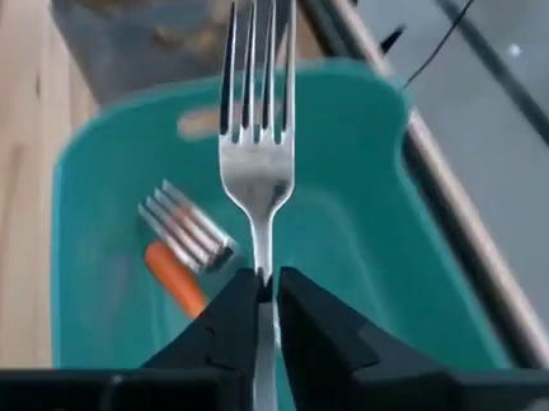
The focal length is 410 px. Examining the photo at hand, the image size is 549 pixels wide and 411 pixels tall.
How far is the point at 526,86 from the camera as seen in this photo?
1.522m

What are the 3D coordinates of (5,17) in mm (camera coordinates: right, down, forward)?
(-218, -154, 313)

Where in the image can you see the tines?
(268, 94)

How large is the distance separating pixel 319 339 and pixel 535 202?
4.656 feet

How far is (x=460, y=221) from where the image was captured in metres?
0.222

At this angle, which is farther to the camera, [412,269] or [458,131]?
[458,131]

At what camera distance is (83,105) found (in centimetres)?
27.0

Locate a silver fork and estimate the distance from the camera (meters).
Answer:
(258, 171), 0.116 meters

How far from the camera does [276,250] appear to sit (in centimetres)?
22.0

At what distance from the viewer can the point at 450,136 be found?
4.570 ft

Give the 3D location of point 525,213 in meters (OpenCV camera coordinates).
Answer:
(0.719, 0.025, 1.260)

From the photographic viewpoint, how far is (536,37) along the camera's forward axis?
1.665m

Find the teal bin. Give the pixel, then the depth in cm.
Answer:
(362, 236), 22.0 cm

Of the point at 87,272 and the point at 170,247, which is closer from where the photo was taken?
the point at 87,272

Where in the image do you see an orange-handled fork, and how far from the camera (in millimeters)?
(178, 256), 208 millimeters

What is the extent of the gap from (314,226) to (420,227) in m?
0.060

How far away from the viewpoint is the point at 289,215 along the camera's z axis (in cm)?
22.9

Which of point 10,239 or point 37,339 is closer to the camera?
point 37,339

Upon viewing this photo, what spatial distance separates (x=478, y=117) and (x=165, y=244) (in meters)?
1.462

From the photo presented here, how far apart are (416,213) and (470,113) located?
1.429m

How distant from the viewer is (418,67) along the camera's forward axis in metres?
1.550
